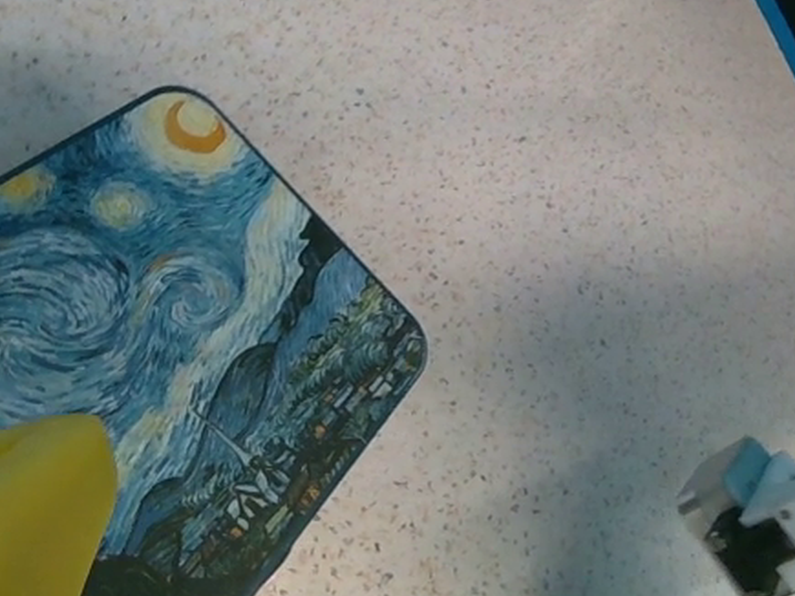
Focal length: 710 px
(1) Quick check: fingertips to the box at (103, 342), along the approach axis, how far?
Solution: It's 8.2 cm.
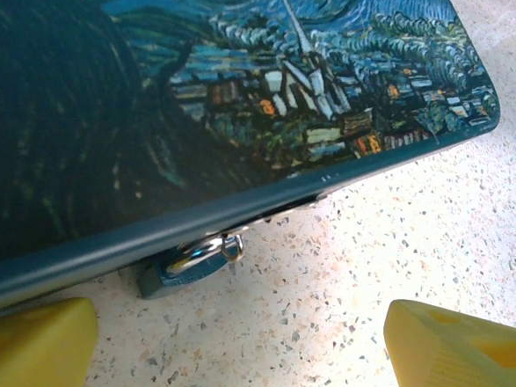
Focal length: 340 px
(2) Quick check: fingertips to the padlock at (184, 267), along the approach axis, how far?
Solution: It's 0.7 cm.
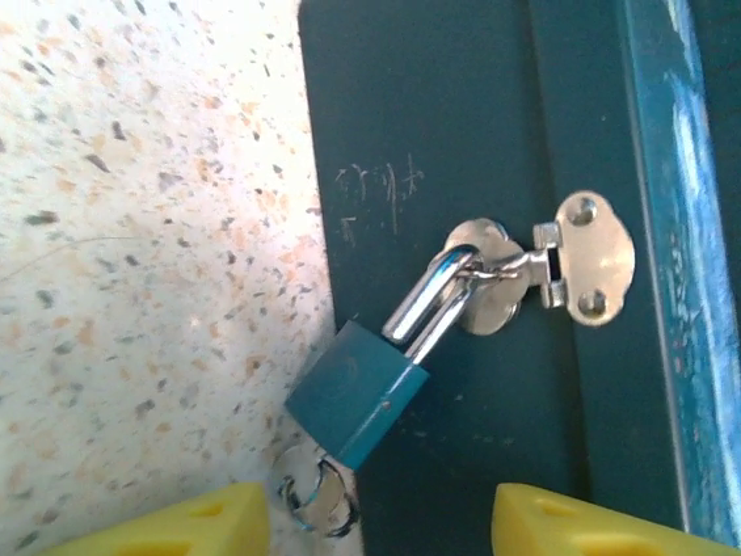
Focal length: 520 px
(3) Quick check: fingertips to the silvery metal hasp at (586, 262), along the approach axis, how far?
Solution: It's 1.9 cm.
